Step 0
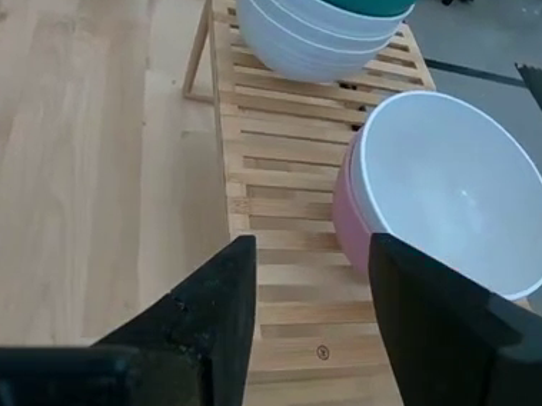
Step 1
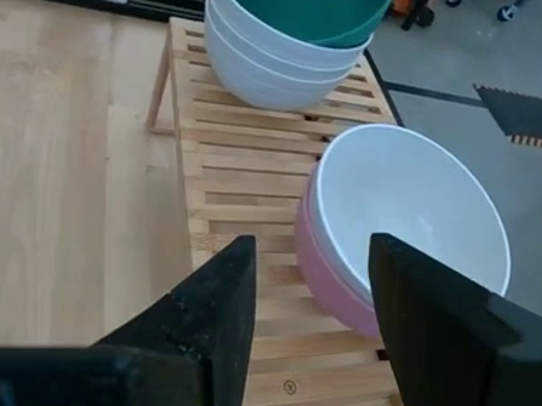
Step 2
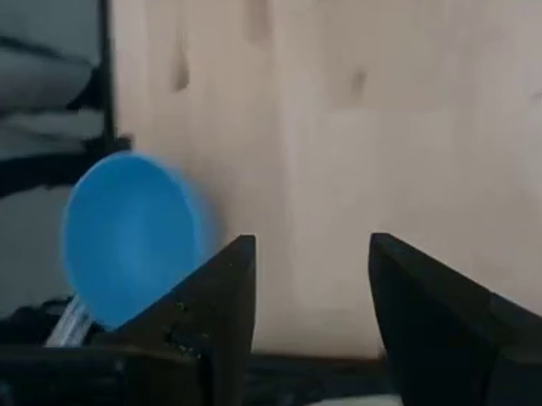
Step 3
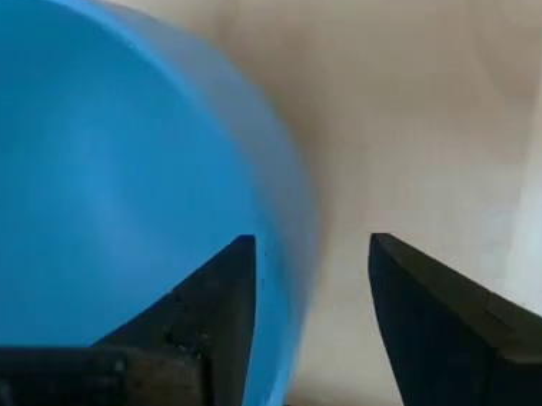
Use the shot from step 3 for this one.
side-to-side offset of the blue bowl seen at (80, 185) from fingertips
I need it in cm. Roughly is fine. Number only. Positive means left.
9
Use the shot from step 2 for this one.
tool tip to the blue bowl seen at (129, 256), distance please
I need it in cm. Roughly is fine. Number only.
37
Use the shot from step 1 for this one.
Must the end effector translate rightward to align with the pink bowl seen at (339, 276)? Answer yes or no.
Yes.
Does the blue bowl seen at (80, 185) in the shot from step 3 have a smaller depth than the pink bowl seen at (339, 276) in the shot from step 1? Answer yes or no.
Yes.
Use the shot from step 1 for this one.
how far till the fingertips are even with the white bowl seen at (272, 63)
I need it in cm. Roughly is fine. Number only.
28
